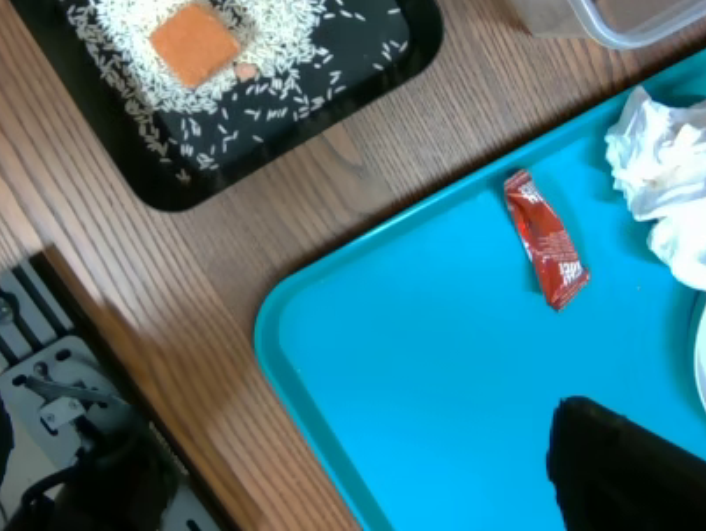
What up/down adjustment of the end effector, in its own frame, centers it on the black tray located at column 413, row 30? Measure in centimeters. The up/down move of the end effector in its own frame that lines it up with the black tray located at column 413, row 30 is 2.4 cm up.
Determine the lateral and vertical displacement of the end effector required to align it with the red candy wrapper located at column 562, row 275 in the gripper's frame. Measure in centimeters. It's 16.5 cm to the right and 10.5 cm down in the gripper's frame.
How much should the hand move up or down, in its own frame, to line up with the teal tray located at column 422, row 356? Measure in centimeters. The up/down offset of the teal tray located at column 422, row 356 from the tool axis, in the tool frame, is 17.0 cm down.
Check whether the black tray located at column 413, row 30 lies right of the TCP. yes
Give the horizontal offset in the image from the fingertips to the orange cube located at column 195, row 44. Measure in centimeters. Maybe 4.5 cm to the left.
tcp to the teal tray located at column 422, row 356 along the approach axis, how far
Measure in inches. About 8.6 in along the axis.
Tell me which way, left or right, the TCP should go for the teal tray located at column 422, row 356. Right for the teal tray located at column 422, row 356.
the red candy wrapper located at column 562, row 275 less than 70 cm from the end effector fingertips yes
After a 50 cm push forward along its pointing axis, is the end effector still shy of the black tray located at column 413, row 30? no
